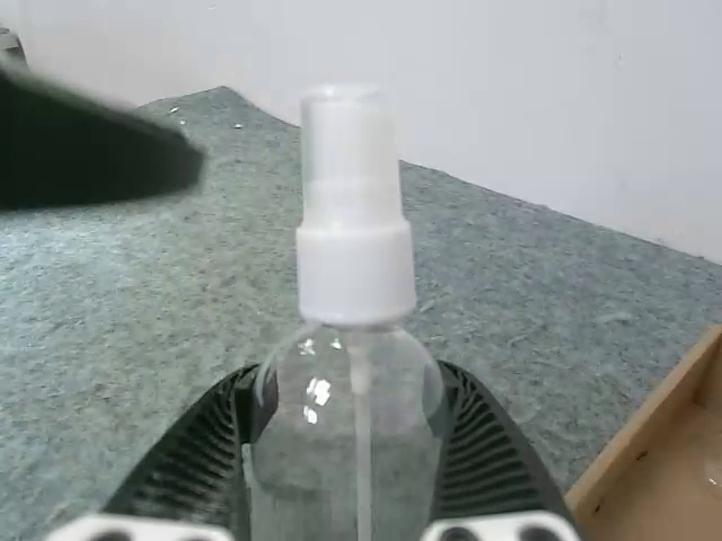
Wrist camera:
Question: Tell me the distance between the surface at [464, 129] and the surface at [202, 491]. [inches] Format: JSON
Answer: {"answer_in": 15.9}

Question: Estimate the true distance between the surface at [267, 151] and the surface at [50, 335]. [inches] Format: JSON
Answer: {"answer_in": 9.8}

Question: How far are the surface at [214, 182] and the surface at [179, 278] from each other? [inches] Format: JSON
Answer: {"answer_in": 4.9}

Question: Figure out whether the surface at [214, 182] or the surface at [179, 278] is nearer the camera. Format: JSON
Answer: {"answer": "surface at [179, 278]"}

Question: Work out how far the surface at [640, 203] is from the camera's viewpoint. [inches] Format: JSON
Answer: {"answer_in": 15.2}

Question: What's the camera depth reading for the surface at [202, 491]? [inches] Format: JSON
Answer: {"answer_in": 3.2}

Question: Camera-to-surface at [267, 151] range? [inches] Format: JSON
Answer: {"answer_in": 18.6}

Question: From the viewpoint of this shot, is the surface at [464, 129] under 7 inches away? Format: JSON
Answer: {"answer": false}

